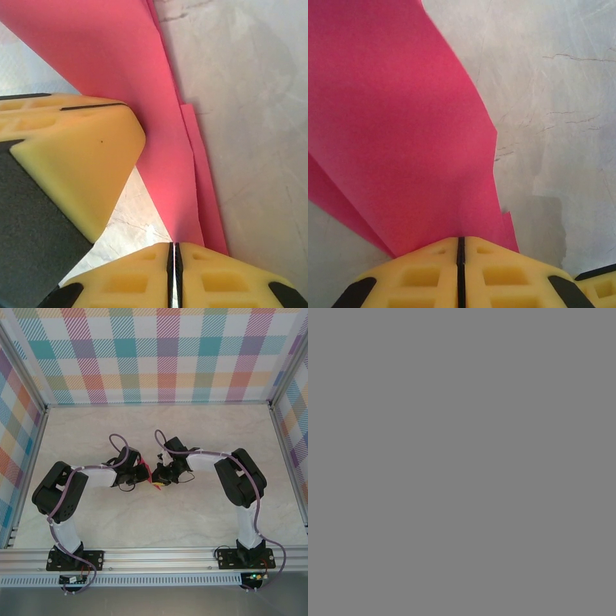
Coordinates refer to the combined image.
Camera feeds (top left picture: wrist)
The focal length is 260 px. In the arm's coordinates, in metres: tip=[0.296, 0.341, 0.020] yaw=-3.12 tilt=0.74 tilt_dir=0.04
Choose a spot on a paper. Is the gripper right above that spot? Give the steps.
Paper: at (121, 78)
Where the gripper would land: (187, 244)
Gap right in the picture ≈ -0.025 m
Gap up in the picture ≈ 0.059 m
Picture right, in the arm's axes = (cos(yaw), sin(yaw)) = (cos(-3.12), sin(-3.12)) = (-1.000, -0.022)
Picture up, in the arm's axes = (-sin(yaw), cos(yaw)) = (0.022, -1.000)
Move = gap right · picture right + gap up · picture up = -0.025 · (-1.000, -0.022) + 0.059 · (0.022, -1.000) = (0.026, -0.058) m
New position = tip + move = (0.296, 0.341) + (0.026, -0.058) = (0.322, 0.283) m
Distance to move = √(0.026² + (-0.058)²) = 0.064 m
Lined up (within 0.02 m)? 0.064 ≥ 0.02, so no
